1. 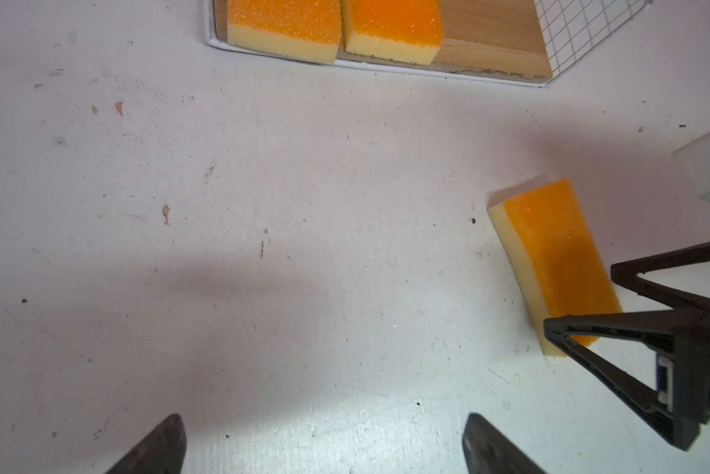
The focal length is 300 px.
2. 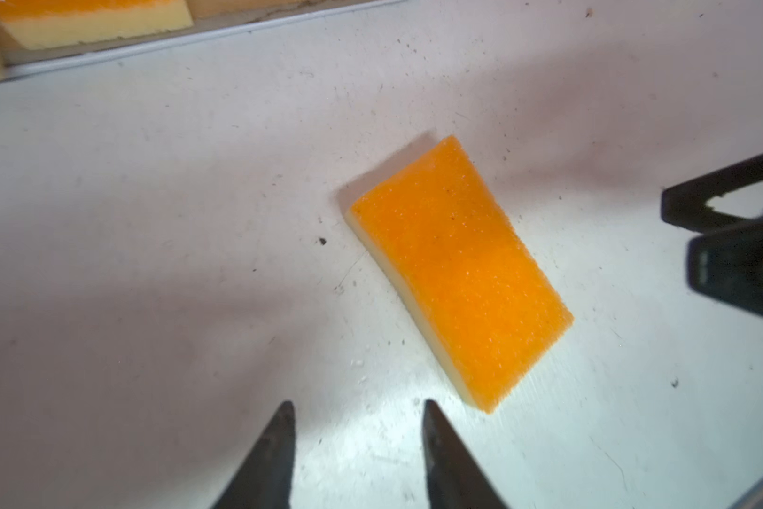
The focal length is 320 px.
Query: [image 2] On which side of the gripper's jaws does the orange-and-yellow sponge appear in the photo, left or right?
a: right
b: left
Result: b: left
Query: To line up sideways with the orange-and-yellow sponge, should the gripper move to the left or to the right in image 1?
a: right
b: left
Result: a: right
